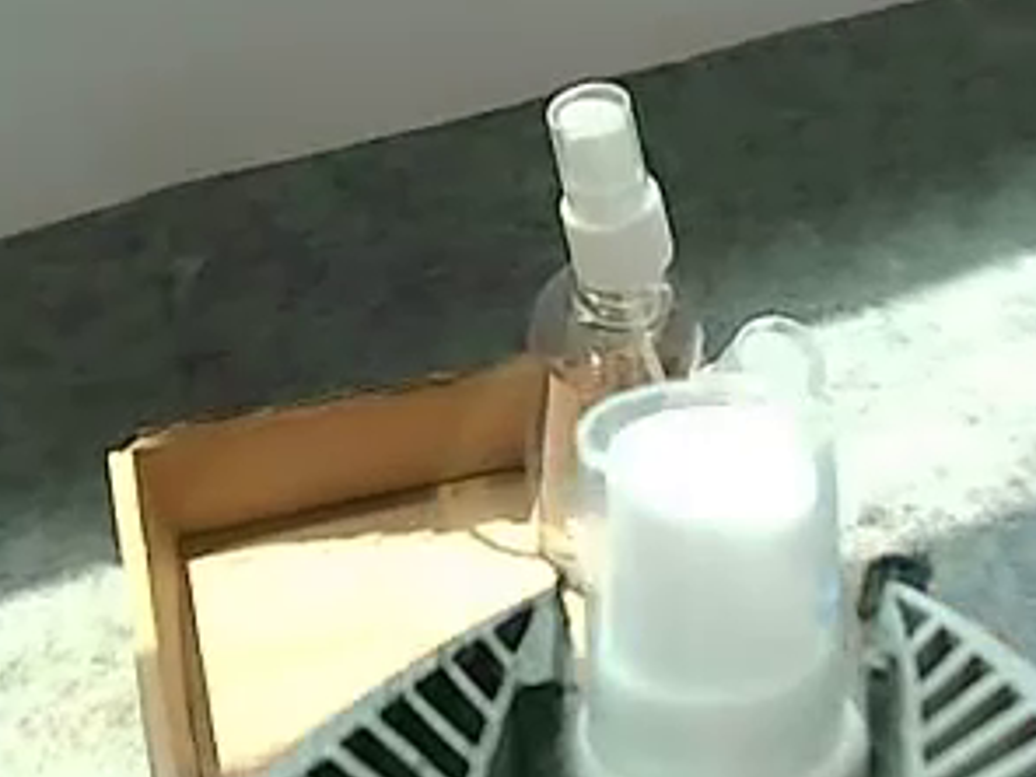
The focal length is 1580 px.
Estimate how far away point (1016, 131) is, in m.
0.549
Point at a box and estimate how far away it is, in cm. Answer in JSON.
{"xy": [320, 544], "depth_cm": 42.0}
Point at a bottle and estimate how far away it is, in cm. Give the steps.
Location: (614, 334)
Endpoints: (530, 336), (701, 336)
Size in the image = 701 - 530 = 171 px
Actual size ~ 4.2 cm
Distance = focal length * actual size / size in the image = 1580 * 4.2 / 171 = 38.8 cm
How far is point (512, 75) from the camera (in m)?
0.531
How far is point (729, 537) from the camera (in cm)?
11.3
